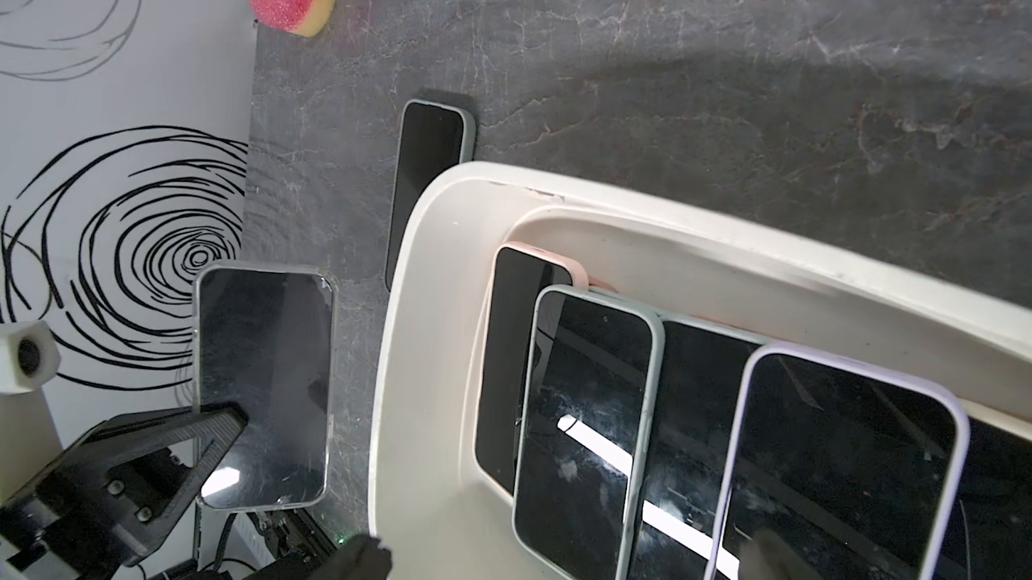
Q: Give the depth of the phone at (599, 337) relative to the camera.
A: Roughly 24.0 centimeters.
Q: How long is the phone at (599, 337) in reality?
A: Roughly 14.9 centimeters.
